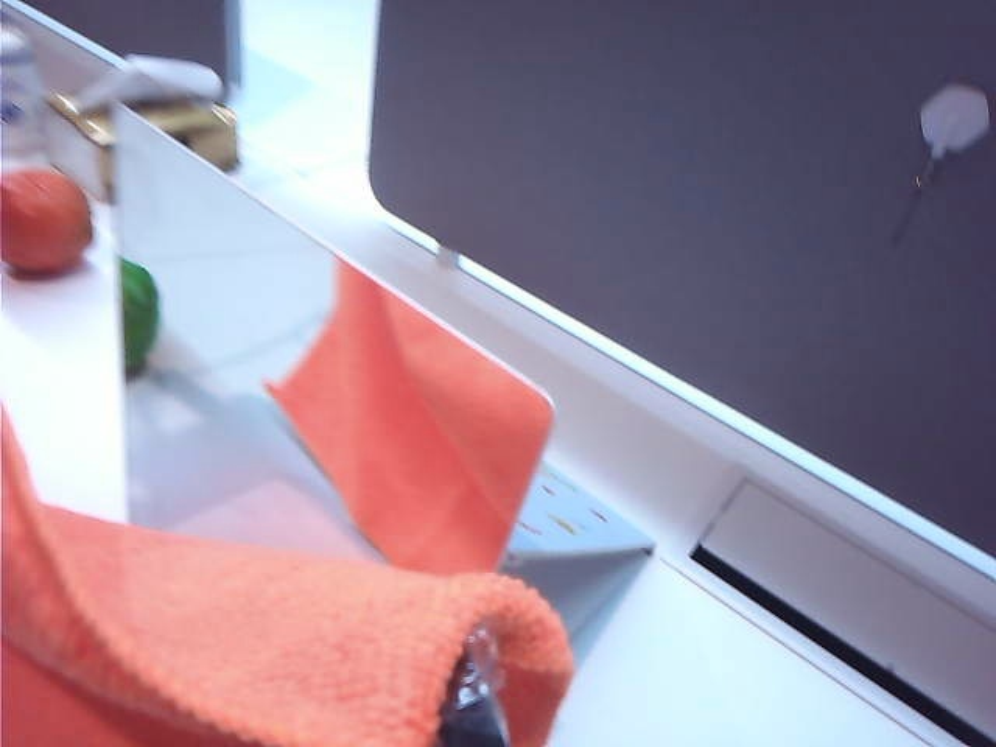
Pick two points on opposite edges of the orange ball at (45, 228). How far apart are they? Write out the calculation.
Physical size ≈ 7.2 cm
Endpoints: (45, 170), (45, 273)
Apparent size = 273 − 170 = 103 px
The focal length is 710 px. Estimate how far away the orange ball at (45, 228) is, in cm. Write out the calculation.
Distance = focal length × physical size / apparent size = 710 × 7.2 / 103 = 49.6 cm
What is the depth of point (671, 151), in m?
0.46
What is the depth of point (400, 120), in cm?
59.4
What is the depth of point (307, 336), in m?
0.20
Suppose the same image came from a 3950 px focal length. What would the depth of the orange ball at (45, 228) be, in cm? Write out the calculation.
Distance = focal length × physical size / apparent size = 3950 × 7.2 / 103 = 276.1 cm
